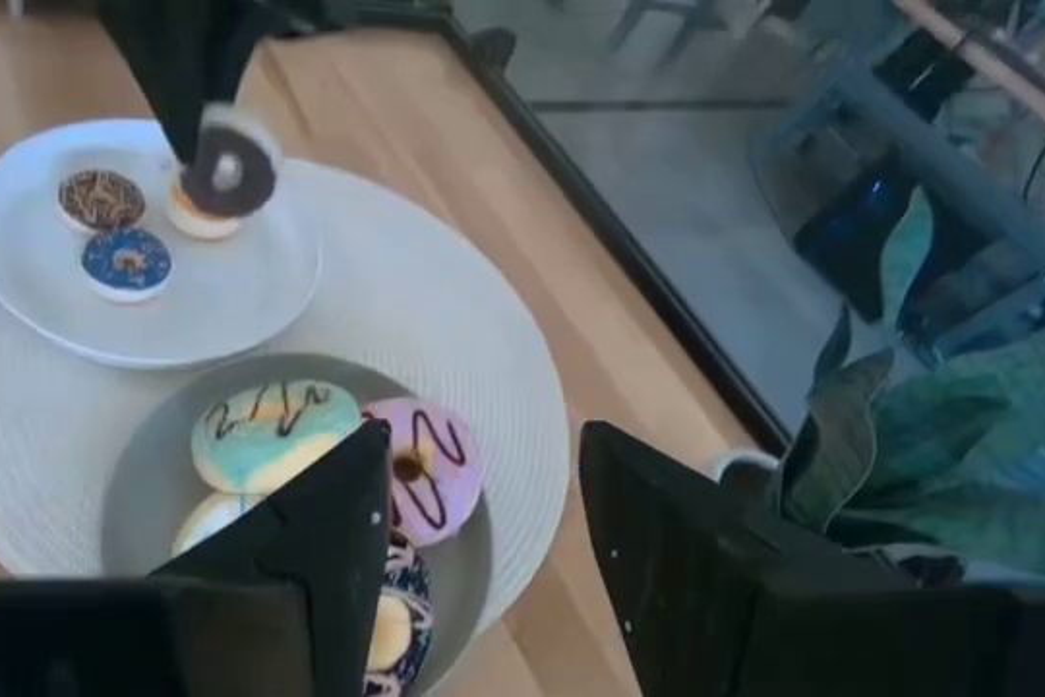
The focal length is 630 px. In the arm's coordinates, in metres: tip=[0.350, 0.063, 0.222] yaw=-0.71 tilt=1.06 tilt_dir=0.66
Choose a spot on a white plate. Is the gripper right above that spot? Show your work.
White plate: at (55, 299)
Going straight down, the gripper lands at: (296, 690)
Gap right in the image ≈ -0.159 m
Gap up in the image ≈ 0.179 m
Image right, in the arm's axes = (cos(yaw), sin(yaw)) = (cos(-0.71), sin(-0.71)) = (0.758, -0.652)
Image up, in the arm's axes = (-sin(yaw), cos(yaw)) = (0.652, 0.758)
Move = gap right * image right + gap up * image up = -0.159 * (0.758, -0.652) + 0.179 * (0.652, 0.758) = (-0.004, 0.239) m
Goal = tip + move = (0.350, 0.063) + (-0.004, 0.239) = (0.346, 0.302) m
Distance to move = sqrt((-0.004)^2 + 0.239^2) = 0.239 m
Lined up (within 0.02 m)? 0.239 >= 0.02, so no
